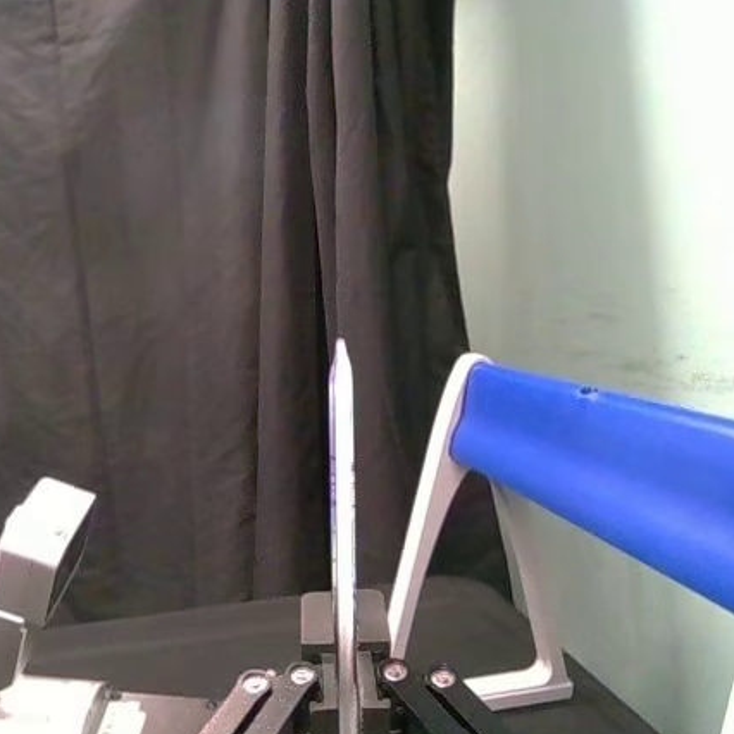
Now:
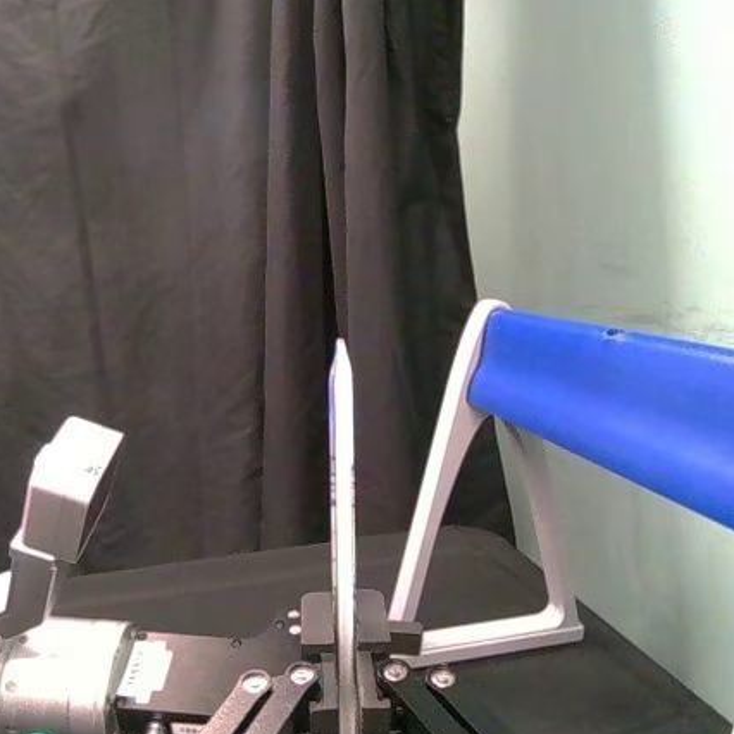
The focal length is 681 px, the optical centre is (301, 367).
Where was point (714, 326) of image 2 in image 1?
[702, 375]
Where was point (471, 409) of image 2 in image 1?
[453, 463]
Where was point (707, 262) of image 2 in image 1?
[693, 312]
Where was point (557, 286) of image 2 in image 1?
[549, 333]
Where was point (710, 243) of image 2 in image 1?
[696, 294]
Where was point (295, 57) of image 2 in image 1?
[289, 111]
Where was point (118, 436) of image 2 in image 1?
[90, 497]
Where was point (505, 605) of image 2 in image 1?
[492, 661]
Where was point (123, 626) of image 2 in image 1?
[97, 686]
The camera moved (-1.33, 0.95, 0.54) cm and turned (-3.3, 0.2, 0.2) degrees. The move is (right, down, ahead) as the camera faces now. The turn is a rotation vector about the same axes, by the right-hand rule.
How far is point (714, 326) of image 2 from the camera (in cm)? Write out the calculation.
Same point in image 1: (702, 375)
Lens distortion: small
Without the rotation = (702, 375) rotated by (3.3, -0.2, -0.2) degrees = (699, 334)
Shift in x = 699 − 714 = -15 px
Pixels from centre = 699 − 301 = 398 px
Depth = (focal length × move right − pixels from centre × move ahead) / shift = (681 × (-1.33) − 398 × 0.54) / (-15) = (-905.73 − 214.92) / (-15) = -1120.65 / (-15) = 74.7 cm
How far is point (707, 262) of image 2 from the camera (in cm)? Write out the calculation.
Same point in image 1: (693, 312)
Lens distortion: small
Without the rotation = (693, 312) rotated by (3.3, -0.2, -0.2) degrees = (692, 271)
Shift in x = 692 − 707 = -15 px
Pixels from centre = 692 − 301 = 391 px
Depth = (focal length × move right − pixels from centre × move ahead) / shift = (681 × (-1.33) − 391 × 0.54) / (-15) = (-905.73 − 211.14) / (-15) = -1116.87 / (-15) = 74.5 cm
